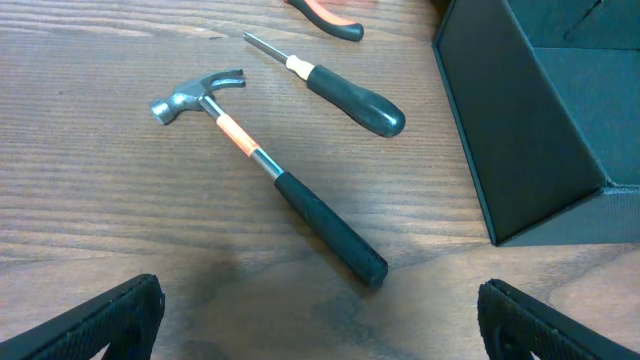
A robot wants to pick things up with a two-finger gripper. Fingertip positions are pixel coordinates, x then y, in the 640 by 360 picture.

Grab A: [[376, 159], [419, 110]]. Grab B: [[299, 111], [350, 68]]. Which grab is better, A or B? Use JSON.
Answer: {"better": "B", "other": "slips"}

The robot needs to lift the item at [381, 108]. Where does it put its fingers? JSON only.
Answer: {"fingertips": [[309, 104], [340, 73]]}

